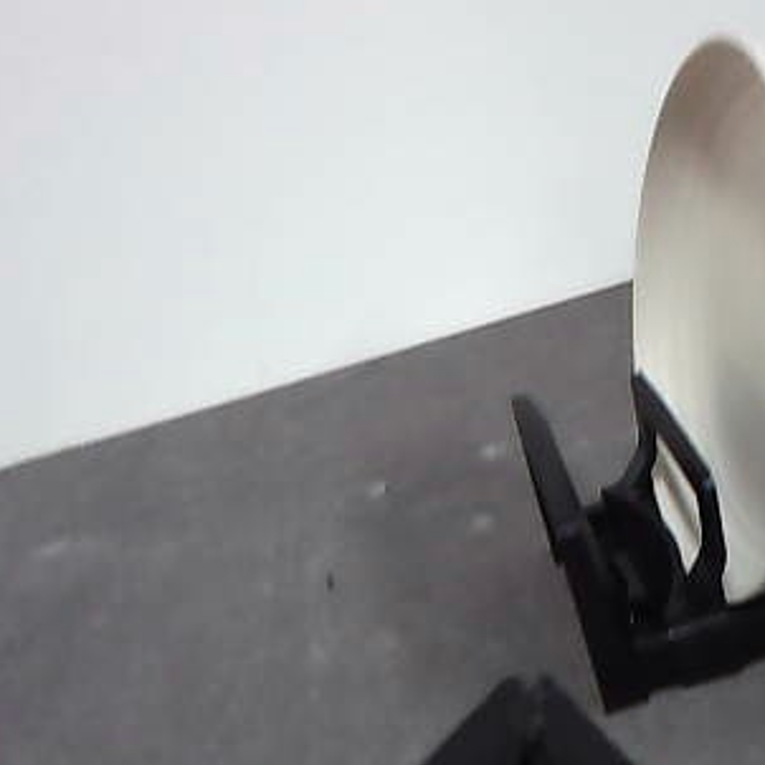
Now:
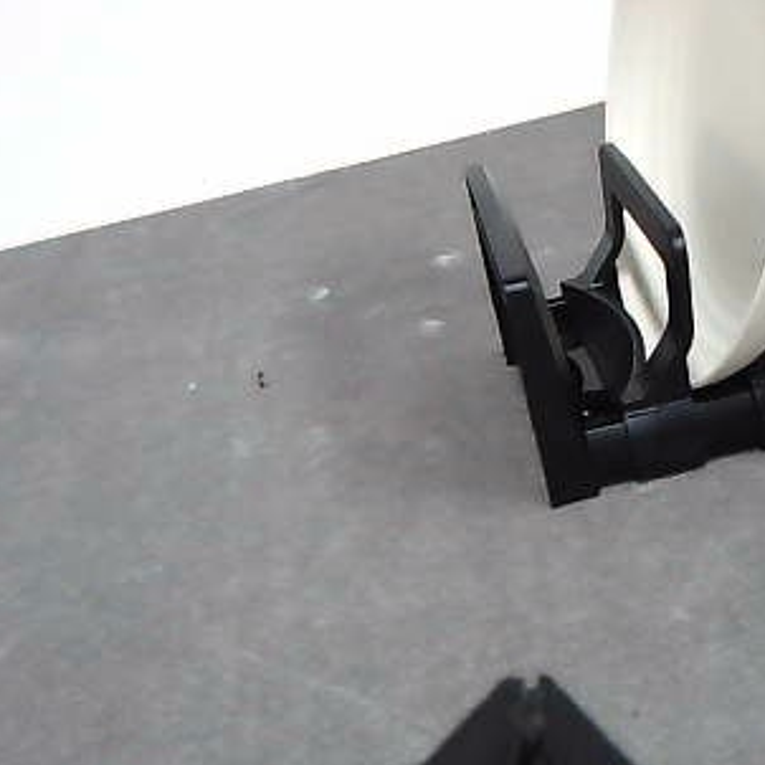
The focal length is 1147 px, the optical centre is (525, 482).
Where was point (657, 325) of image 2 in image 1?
[692, 536]
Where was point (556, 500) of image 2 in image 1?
[609, 706]
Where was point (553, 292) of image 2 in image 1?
[594, 498]
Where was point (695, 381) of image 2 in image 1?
[731, 598]
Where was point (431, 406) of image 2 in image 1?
[489, 608]
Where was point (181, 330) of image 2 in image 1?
[252, 529]
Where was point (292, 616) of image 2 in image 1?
out of view
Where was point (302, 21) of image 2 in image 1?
[350, 229]
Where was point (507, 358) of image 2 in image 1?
[555, 557]
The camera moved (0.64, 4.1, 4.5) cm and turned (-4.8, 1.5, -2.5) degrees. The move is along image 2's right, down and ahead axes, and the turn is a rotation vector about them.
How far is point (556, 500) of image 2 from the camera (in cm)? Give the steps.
Match in image 1: (609, 706)
Lens distortion: small
Corrected for the turn = (609, 706) rotated by (4.8, -1.5, 2.5) degrees = (570, 610)
Disparity in y = 610 − 500 = 110 px
Pixels from centre = 610 − 482 = 128 px
Depth = (focal length × move down − pixels from centre × move ahead) ÷ disparity = (1147 × 4.1 − 128 × 4.5) ÷ 110 = (4702.7 − 576) ÷ 110 = 4126.7 ÷ 110 = 37.5 cm
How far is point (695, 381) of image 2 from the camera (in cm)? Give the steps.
Match in image 1: (731, 598)
Lens distortion: small
Corrected for the turn = (731, 598) rotated by (4.8, -1.5, 2.5) degrees = (696, 509)
Disparity in y = 509 − 381 = 128 px
Pixels from centre = 509 − 482 = 27 px
Depth = (focal length × move down − pixels from centre × move ahead) ÷ disparity = (1147 × 4.1 − 27 × 4.5) ÷ 128 = (4702.7 − 121.5) ÷ 128 = 4581.2 ÷ 128 = 35.8 cm
